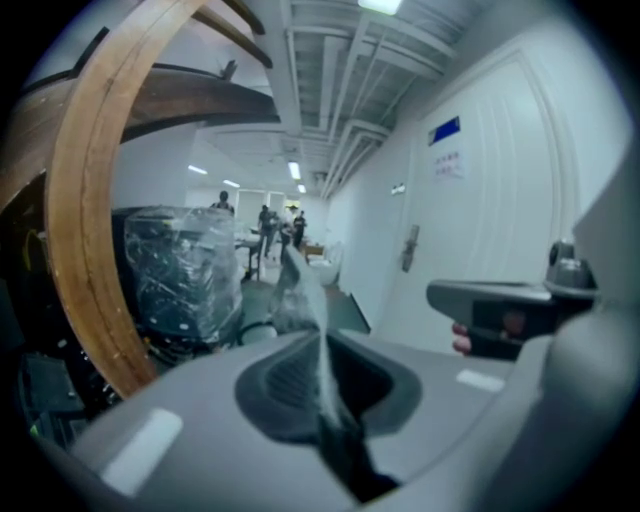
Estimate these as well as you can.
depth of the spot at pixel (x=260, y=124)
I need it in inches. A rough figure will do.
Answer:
Looks like 62 in.
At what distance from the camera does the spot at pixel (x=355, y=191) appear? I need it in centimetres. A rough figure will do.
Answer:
It's 269 cm away.
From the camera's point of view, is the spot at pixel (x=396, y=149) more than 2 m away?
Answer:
No.
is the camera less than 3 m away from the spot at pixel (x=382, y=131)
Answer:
Yes.
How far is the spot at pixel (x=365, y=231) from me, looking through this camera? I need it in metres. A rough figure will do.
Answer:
It's about 1.98 m away.
